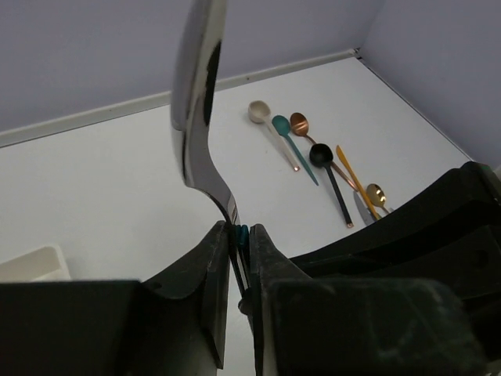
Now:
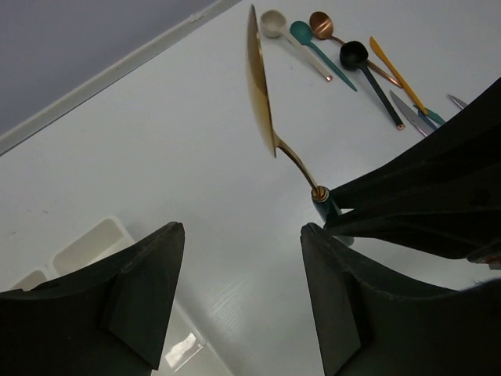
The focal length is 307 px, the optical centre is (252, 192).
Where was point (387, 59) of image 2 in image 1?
[348, 166]
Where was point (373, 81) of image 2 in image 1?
[333, 181]
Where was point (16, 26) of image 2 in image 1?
[30, 52]
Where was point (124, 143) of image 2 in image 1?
[93, 178]
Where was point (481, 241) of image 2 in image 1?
moved
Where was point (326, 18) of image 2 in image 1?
[304, 120]
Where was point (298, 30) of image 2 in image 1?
[279, 122]
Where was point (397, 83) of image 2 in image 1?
[354, 186]
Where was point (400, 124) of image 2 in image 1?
[349, 223]
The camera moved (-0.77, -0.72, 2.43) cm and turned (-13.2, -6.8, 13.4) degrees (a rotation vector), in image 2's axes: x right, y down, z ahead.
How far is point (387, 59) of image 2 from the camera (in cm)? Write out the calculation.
Same point in image 1: (348, 166)
Lens distortion: small
With the camera's turn undone = (348, 166) rotated by (13.2, 6.8, -13.4) degrees = (378, 61)
Disparity in x = 378 - 387 = -9 px, too small to triangulate
Depth by eye ≈ 54.4 cm
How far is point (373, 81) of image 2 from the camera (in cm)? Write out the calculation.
Same point in image 1: (333, 181)
Lens distortion: small
With the camera's turn undone = (333, 181) rotated by (13.2, 6.8, -13.4) degrees = (364, 82)
Disparity in x = 364 - 373 = -9 px, too small to triangulate
Depth by eye ≈ 50.7 cm
